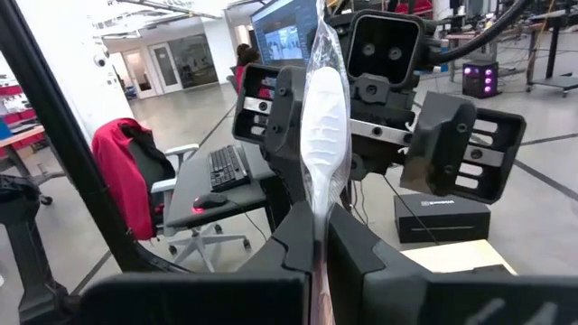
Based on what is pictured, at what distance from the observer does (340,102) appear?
96 millimetres

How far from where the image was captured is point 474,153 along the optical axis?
0.593 feet

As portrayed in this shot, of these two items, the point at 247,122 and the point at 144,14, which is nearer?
the point at 247,122

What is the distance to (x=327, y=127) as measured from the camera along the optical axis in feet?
0.310

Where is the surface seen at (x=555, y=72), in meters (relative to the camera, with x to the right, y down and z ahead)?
(3.923, -1.349, 4.286)

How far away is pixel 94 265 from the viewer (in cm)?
239.7

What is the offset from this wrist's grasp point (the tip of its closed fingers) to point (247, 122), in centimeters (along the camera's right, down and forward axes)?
(-4.2, -5.1, 11.6)

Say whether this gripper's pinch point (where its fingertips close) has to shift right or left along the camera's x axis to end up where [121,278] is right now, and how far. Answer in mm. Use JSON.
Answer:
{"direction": "left", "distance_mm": 31}

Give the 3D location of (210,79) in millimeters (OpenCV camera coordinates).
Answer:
(-1521, -1646, 5707)

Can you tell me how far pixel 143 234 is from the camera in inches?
63.96

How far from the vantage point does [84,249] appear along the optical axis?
264.9cm

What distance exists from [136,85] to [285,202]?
5.340 m

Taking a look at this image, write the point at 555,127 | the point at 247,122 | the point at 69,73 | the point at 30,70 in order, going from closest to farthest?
1. the point at 247,122
2. the point at 30,70
3. the point at 555,127
4. the point at 69,73

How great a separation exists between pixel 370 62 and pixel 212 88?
6.202 meters

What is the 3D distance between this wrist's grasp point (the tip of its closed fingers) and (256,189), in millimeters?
996

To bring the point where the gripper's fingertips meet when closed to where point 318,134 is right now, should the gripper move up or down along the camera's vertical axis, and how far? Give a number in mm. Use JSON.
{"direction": "up", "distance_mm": 28}

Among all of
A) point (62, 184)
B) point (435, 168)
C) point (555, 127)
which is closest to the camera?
point (435, 168)

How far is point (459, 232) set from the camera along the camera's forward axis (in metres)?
1.850

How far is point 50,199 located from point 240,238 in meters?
3.003

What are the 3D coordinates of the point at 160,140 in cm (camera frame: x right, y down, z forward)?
(-184.8, -34.5, 420.3)

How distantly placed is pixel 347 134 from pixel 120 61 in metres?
6.107

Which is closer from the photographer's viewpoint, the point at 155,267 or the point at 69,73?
the point at 155,267

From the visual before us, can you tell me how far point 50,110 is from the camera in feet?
1.418

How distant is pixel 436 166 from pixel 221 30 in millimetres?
5980

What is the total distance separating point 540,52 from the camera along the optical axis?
4.529 meters

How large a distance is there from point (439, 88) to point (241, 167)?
5008 millimetres
